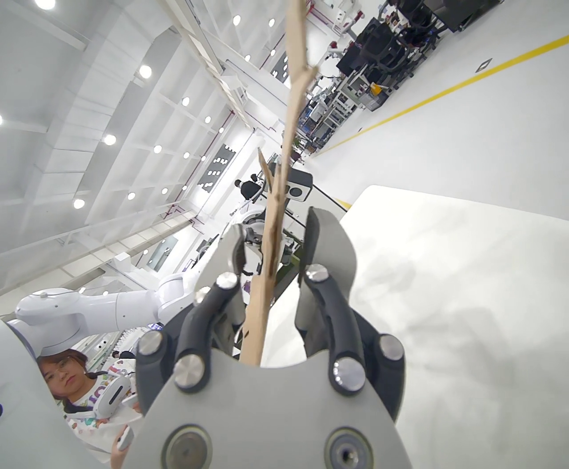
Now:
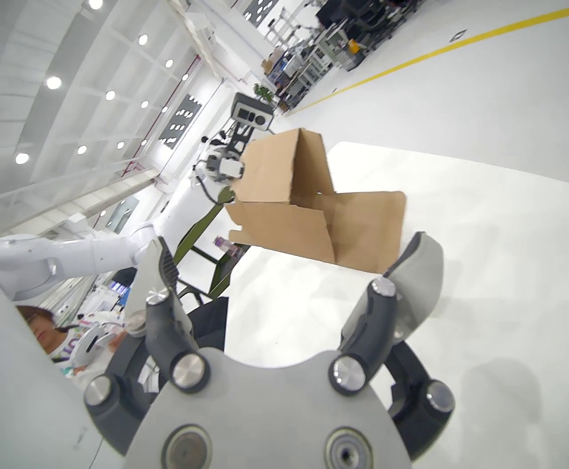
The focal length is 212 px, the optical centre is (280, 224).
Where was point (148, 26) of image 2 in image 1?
[190, 90]
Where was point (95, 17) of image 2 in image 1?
[146, 84]
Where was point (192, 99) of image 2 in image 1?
[227, 148]
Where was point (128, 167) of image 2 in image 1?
[170, 210]
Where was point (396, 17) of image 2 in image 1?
[416, 57]
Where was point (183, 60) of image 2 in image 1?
[220, 115]
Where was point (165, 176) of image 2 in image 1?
[201, 217]
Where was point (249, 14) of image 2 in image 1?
[275, 72]
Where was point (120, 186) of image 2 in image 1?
[162, 227]
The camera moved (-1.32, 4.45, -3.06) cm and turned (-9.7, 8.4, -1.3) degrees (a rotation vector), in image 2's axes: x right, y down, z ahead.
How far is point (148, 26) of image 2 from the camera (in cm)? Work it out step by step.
Same point in image 1: (190, 90)
Lens distortion: too large to triangulate
Estimated depth ≈ 399.9 cm
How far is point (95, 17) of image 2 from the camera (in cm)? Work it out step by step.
Same point in image 1: (146, 84)
Lens distortion: too large to triangulate
Estimated depth ≈ 304.1 cm
